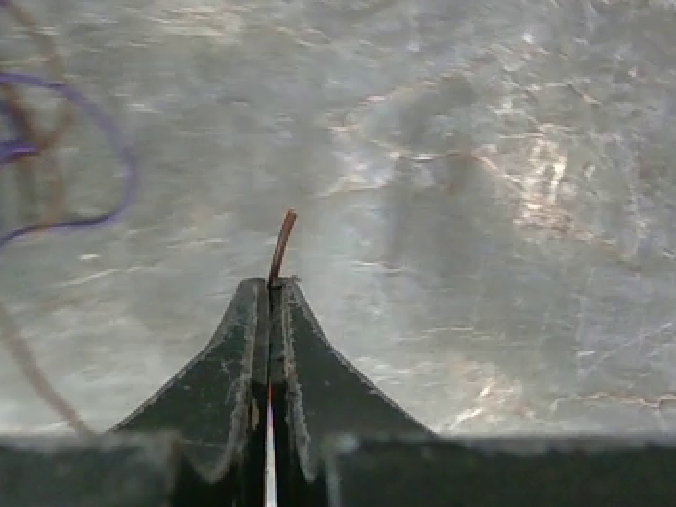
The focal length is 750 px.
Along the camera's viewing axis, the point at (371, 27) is 7.4 inches out.
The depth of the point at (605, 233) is 7.7 inches.
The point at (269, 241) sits 8.2 inches from the camera.
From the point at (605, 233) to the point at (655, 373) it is 1.6 inches.
